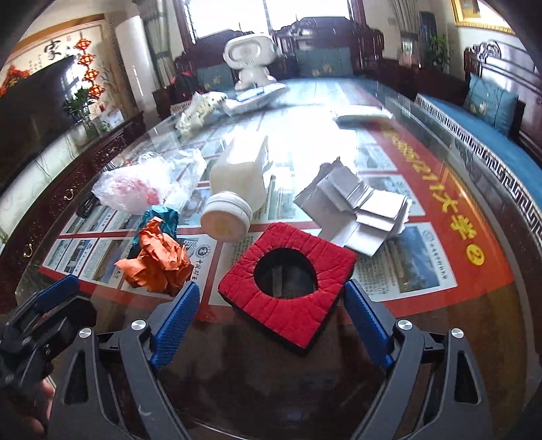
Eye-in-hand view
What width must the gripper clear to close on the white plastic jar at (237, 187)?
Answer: About 5.6 cm
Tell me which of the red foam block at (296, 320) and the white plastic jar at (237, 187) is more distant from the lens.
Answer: The white plastic jar
